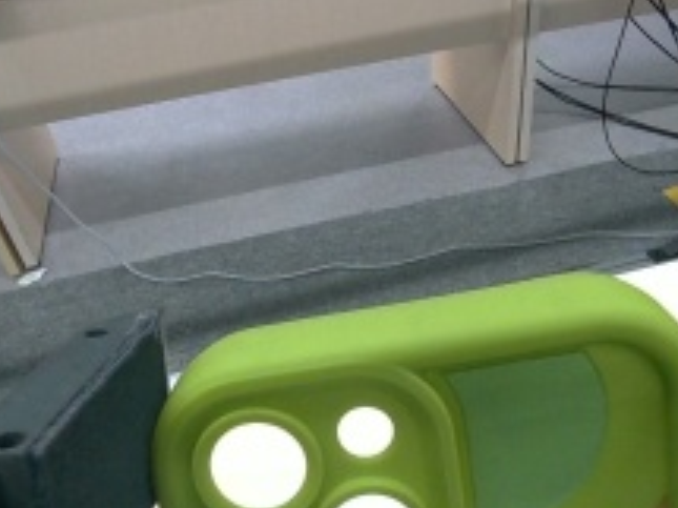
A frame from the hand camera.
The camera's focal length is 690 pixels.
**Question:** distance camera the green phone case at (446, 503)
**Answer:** Somewhere near 0.3 feet.

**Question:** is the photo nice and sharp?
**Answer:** not really, it looks a bit soft and low-res.

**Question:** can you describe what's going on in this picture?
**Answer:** a bright green case with round cutouts fills the lower part of the view, next to a dark angular piece on the left that may be part of the gripper. behind it there's a grey floor with a thin pale cable running across it and light wood-colored furniture panels. some black cables hang in the upper right.

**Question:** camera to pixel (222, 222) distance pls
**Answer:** Approximately 5.5 feet.

